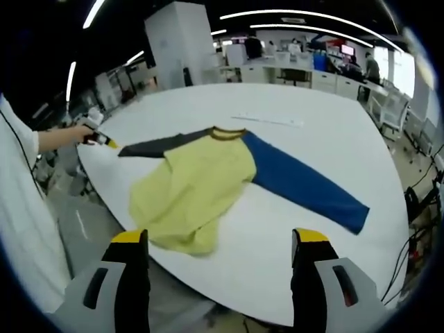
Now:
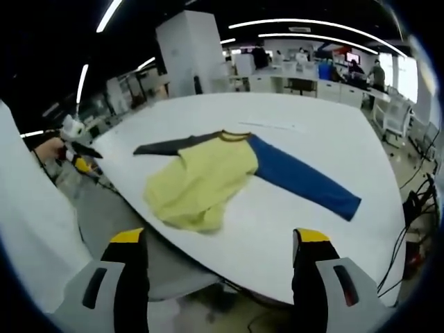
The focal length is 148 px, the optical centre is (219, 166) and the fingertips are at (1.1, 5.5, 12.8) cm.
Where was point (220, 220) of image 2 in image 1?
[213, 242]
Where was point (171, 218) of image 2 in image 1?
[158, 238]
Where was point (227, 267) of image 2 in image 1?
[221, 290]
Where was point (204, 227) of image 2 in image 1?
[195, 250]
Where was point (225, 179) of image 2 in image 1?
[219, 187]
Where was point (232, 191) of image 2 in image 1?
[226, 204]
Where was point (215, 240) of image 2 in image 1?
[208, 262]
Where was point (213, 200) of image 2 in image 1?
[204, 216]
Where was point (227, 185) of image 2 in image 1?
[221, 196]
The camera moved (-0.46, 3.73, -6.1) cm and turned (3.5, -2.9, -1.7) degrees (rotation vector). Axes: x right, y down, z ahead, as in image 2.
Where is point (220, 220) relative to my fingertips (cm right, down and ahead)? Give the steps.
Same point in image 1: (213, 242)
Lens distortion: too large to triangulate
Depth by eye ≈ 31.1 cm
Right of the camera ≈ 0.2 cm
Down from the camera ≈ 11.9 cm
Offset = (right, down, depth) − fingertips = (0.2, 11.9, 31.1) − (1.1, 5.5, 12.8) = (-0.9, 6.4, 18.3) cm
Between the fingers? no
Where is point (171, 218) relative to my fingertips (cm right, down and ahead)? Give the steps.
Same point in image 1: (158, 238)
Lens distortion: too large to triangulate
Depth by eye ≈ 33.2 cm
Right of the camera ≈ -11.7 cm
Down from the camera ≈ 12.7 cm
Offset = (right, down, depth) − fingertips = (-11.7, 12.7, 33.2) − (1.1, 5.5, 12.8) = (-12.8, 7.2, 20.4) cm
Between the fingers? no
